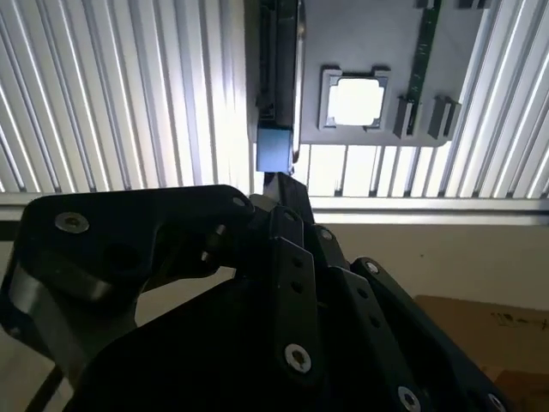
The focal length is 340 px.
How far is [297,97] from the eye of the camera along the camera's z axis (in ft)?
0.610

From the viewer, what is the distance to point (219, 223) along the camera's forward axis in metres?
0.101

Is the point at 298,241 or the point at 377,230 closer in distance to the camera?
the point at 298,241

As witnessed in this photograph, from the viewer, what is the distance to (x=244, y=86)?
32.7 cm

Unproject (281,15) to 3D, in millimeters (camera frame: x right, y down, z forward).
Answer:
(4, -93, 165)

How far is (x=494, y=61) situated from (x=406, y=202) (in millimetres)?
161

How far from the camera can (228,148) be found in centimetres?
36.0

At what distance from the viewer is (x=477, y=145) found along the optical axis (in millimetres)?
358

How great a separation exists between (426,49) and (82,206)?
304 mm

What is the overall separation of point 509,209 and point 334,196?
210mm

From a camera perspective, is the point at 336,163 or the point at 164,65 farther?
the point at 336,163

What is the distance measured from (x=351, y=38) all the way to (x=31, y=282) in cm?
31.1

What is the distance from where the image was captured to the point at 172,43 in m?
0.308

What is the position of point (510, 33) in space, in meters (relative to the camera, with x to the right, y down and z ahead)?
(0.215, -0.157, 0.305)

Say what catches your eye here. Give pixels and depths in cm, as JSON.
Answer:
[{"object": "slatted table", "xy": [214, 129], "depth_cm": 34.9}, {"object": "square chip", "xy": [353, 100], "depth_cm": 31.5}]

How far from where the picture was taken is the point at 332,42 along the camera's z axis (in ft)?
0.993

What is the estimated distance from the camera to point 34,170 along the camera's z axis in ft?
1.224

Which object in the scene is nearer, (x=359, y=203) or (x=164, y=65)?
(x=164, y=65)
